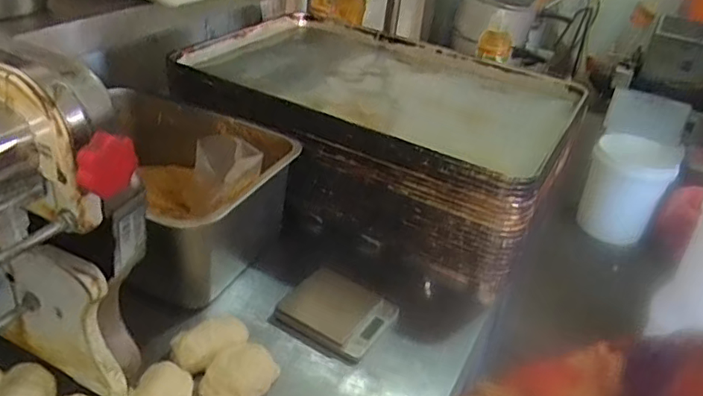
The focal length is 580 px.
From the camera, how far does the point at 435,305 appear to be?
2.865 feet

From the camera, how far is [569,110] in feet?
3.381

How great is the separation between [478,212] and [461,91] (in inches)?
13.55

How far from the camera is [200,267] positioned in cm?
68.2

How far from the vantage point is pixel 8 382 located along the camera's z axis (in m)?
0.555

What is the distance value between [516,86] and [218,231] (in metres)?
0.595

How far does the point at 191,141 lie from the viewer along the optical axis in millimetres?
891

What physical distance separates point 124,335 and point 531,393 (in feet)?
1.286

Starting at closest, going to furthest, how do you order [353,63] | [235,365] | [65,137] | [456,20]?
[65,137], [235,365], [353,63], [456,20]

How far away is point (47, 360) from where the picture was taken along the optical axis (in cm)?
59.0

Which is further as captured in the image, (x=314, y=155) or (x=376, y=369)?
(x=314, y=155)

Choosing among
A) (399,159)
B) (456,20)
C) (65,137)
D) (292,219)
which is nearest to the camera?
(65,137)

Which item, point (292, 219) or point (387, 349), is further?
point (292, 219)

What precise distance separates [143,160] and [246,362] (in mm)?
456

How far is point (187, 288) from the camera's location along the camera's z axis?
692 mm

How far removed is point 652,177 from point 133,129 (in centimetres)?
229.1

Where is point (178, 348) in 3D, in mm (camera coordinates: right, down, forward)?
(-189, 165, 627)

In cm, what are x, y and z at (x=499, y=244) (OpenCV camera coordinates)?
(19.6, 6.1, 76.6)

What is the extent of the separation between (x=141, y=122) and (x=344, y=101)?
1.039 feet

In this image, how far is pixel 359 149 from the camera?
0.779m

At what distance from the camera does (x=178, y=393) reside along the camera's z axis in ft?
1.936

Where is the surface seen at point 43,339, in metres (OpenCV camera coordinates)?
(-0.306, 0.141, 0.570)

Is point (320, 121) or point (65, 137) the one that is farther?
point (320, 121)
